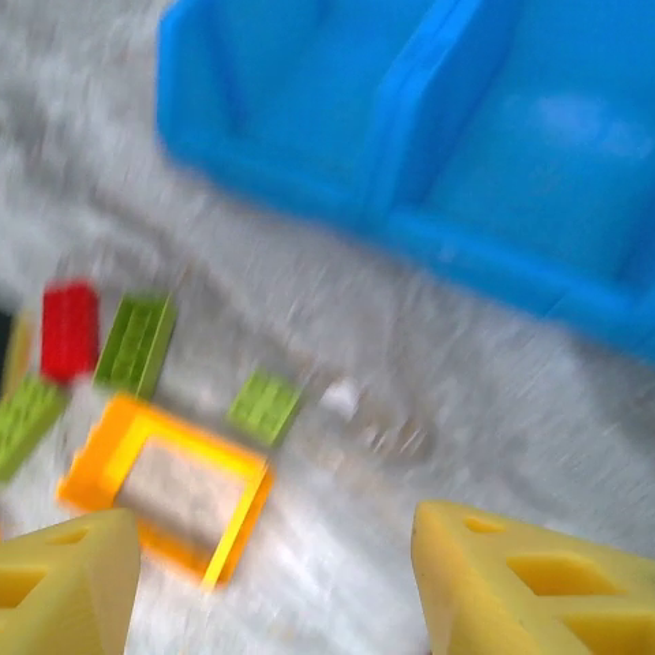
Would the green brick at (10, 430) mostly fit inside a crop of the image's left half?
yes
Swinging the camera to the right, is the bright blue plastic bin at (506, 142) lost from view earlier or later than the middle of the current shot?
later
Would nudging the camera rightward bring the small red block at (70, 306) closer to the middle of the view?
no
If each object's y is its pixel distance from the top edge of the image, which is nearer zero, the small red block at (70, 306) or the green brick at (10, 430)?
the small red block
Would the green brick at (10, 430) be in the half of this photo touching the neighbouring image if the neighbour went on the right?
no
